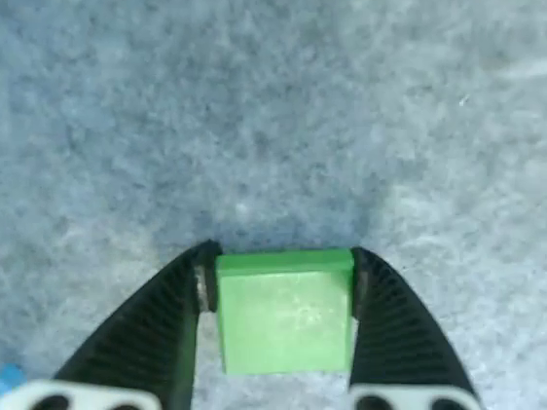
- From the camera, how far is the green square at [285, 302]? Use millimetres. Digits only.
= 109
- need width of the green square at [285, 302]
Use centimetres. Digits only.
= 3.3
